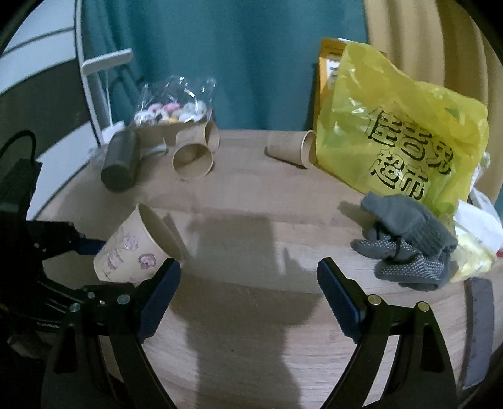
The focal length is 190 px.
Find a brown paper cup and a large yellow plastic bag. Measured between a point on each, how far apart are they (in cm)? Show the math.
Brown paper cup: pixel (295, 148), depth ≈ 31.3 cm
Large yellow plastic bag: pixel (392, 134), depth ≈ 23.1 cm
Offset in the image plane ≈ 15.0 cm
Depth offset = 31.3 − 23.1 = 8.2 cm
Distance = √(offset in the image plane² + depth offset²) = √(15.0² + 8.2²) = 17.1 cm
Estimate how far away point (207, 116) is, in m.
0.460
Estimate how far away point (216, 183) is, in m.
0.327
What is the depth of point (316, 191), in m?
0.298
